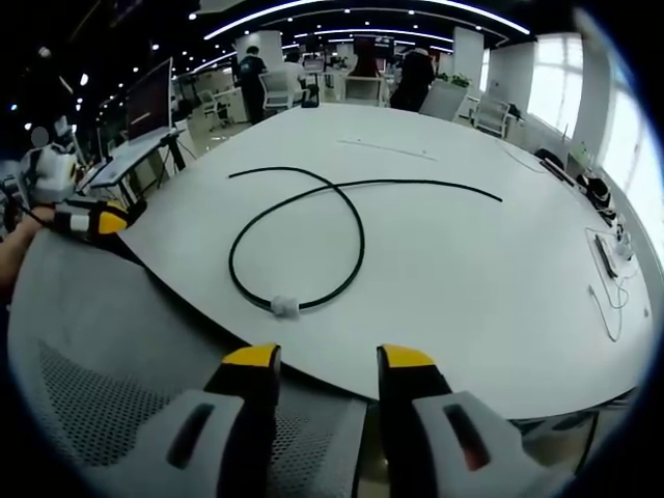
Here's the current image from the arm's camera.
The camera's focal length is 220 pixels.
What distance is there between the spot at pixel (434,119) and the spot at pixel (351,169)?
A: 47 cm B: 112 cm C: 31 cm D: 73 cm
D

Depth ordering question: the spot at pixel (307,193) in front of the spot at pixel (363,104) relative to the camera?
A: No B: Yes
B

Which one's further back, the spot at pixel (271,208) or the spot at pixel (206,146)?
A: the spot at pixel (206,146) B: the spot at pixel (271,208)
A

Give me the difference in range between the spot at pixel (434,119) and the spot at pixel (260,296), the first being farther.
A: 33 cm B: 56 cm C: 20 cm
B

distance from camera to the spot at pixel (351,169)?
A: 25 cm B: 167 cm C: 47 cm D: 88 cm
C

